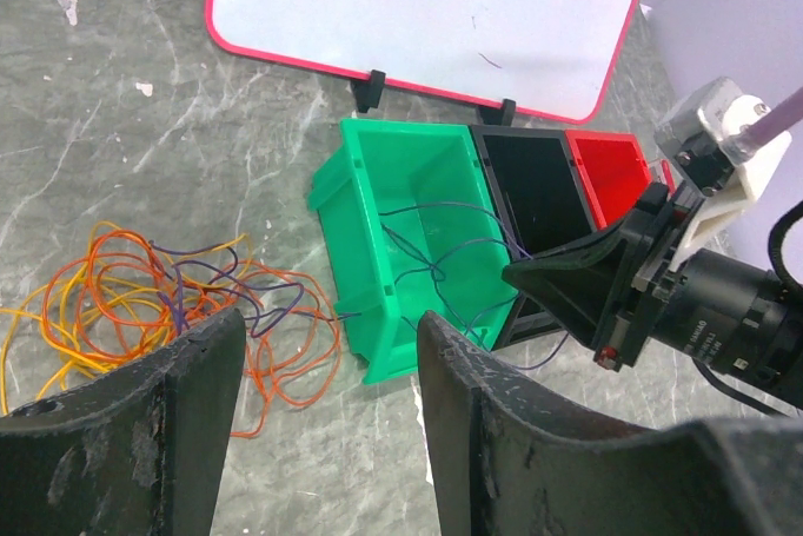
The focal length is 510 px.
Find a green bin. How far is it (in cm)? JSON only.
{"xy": [402, 165], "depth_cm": 43.0}
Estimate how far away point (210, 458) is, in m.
0.11
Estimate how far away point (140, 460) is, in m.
0.07
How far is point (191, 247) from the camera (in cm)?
35.7
